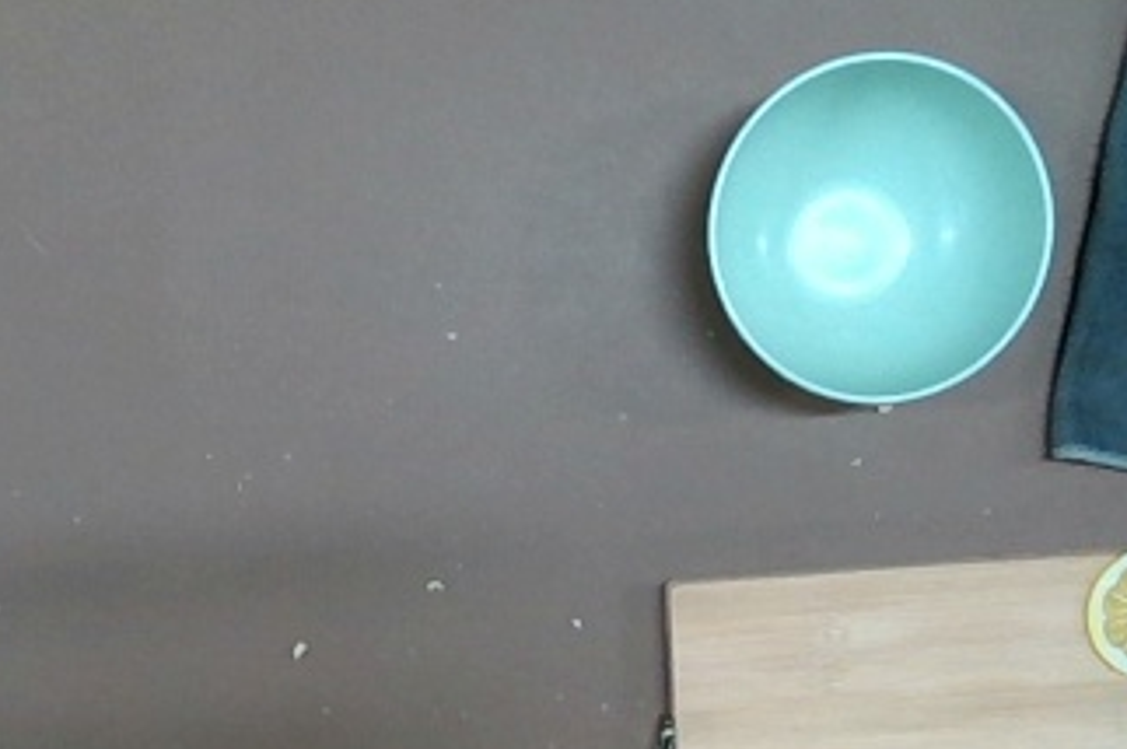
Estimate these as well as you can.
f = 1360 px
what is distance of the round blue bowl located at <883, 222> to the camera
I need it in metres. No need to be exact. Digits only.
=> 0.56
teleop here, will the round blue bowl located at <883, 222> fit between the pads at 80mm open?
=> No.
